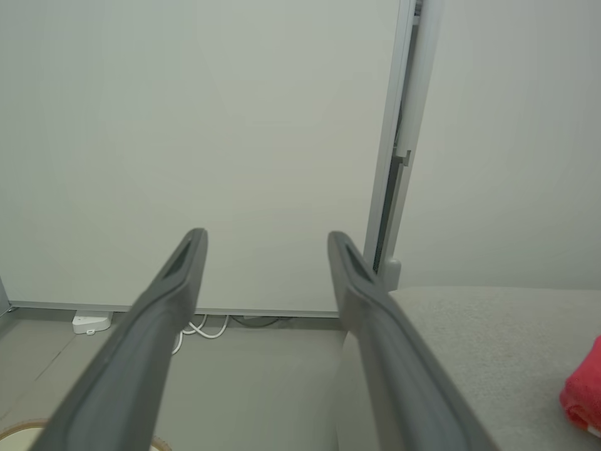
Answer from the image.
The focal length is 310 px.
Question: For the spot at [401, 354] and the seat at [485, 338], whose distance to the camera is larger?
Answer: seat at [485, 338]

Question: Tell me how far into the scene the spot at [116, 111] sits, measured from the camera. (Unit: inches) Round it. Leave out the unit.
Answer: 23

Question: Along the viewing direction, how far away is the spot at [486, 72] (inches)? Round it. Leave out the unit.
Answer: 24

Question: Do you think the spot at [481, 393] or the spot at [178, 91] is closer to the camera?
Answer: spot at [481, 393]

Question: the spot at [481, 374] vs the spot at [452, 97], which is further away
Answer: spot at [452, 97]

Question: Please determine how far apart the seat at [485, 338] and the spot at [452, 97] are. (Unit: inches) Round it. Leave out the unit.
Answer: 19

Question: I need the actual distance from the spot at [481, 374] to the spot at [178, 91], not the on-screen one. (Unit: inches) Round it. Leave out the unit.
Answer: 26

